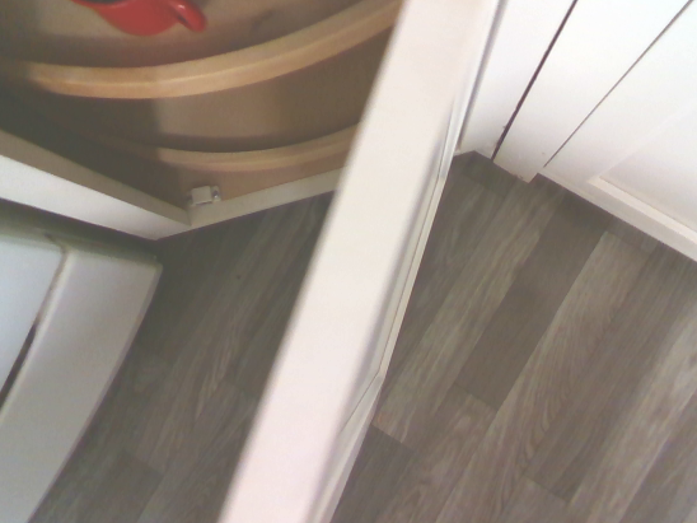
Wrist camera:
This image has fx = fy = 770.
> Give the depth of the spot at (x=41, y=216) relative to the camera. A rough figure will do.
I'd say 29 in.
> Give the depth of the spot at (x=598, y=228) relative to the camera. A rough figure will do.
I'd say 39 in.
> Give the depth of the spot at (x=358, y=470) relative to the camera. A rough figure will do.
I'd say 40 in.
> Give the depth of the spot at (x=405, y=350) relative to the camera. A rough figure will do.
I'd say 40 in.
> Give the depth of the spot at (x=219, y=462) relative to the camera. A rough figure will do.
I'd say 40 in.
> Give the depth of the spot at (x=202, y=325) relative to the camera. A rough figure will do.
I'd say 40 in.
